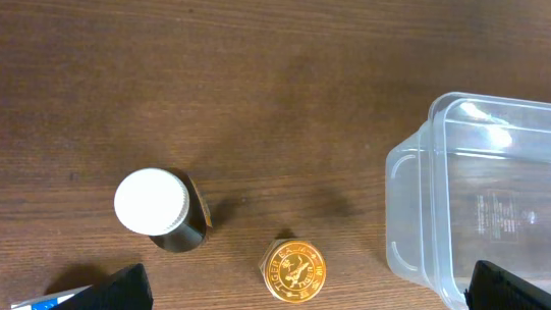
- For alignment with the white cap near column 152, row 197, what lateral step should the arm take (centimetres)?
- left by 7.1 centimetres
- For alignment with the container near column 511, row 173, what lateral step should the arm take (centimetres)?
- right by 19.4 centimetres
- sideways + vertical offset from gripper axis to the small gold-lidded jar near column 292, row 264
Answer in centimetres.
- left by 1.2 centimetres, down by 7.8 centimetres
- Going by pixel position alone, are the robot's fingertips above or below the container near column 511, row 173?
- below
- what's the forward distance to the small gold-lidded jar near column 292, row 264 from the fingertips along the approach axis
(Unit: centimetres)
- 9.0 centimetres
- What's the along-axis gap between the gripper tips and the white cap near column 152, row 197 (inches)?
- 2.2 inches
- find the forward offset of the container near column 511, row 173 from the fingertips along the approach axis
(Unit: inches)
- 8.4 inches
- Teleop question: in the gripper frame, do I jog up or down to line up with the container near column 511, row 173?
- down
